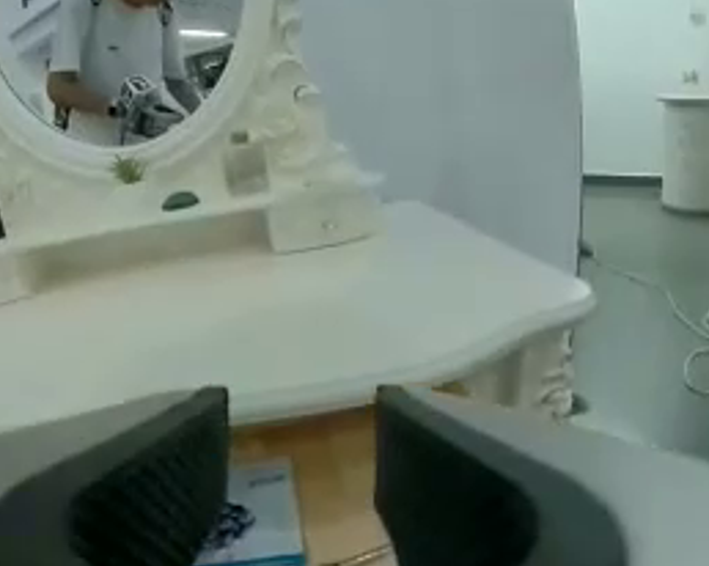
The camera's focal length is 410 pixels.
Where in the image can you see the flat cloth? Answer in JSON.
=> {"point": null}
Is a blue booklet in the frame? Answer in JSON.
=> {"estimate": true}
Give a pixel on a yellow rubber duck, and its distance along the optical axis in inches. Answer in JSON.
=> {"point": null, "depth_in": null}
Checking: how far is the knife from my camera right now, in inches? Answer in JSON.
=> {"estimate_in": null}
